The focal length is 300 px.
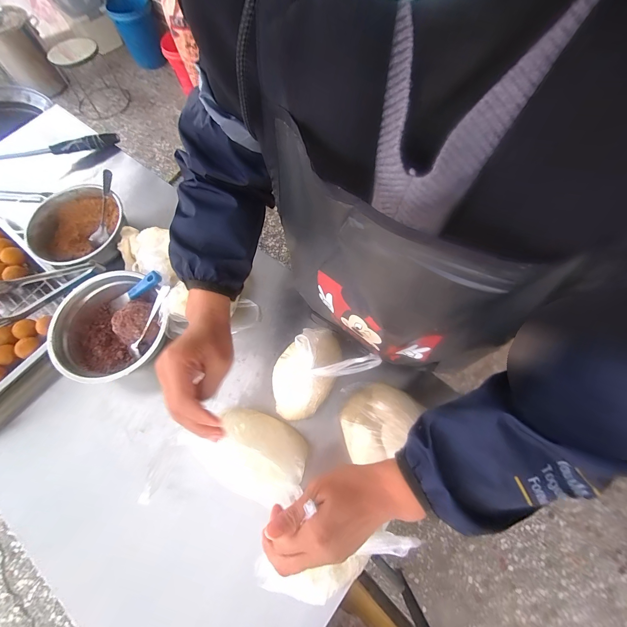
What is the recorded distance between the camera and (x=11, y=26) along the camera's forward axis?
172.8cm

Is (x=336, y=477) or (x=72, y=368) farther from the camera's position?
(x=72, y=368)

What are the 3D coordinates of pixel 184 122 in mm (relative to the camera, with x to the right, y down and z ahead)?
(-135, -200, 316)

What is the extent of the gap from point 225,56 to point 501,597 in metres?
1.64

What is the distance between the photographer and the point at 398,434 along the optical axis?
0.41 m

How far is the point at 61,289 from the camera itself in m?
0.56

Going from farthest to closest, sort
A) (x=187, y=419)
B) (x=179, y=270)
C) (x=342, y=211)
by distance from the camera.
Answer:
(x=179, y=270), (x=187, y=419), (x=342, y=211)

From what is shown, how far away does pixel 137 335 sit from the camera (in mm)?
517

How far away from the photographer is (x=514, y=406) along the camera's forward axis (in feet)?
0.82

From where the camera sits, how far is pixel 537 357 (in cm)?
24.8

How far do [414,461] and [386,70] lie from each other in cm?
28.1

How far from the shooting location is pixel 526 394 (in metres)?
0.25

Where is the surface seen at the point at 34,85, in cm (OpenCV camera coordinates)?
(-161.6, -132.0, 174.4)

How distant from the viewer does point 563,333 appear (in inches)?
9.39

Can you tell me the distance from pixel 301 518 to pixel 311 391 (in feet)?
0.60

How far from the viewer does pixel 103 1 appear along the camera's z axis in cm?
185.7

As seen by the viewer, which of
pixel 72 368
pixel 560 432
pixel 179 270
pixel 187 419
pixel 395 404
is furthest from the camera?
pixel 72 368

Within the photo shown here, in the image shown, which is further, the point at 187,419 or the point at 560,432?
the point at 187,419

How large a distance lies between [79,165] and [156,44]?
2.01 metres

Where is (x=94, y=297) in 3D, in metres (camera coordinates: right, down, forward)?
(-0.400, -0.029, 0.550)

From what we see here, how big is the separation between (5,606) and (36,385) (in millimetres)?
1225

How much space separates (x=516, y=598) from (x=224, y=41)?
1674mm

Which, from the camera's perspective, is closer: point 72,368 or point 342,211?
point 342,211
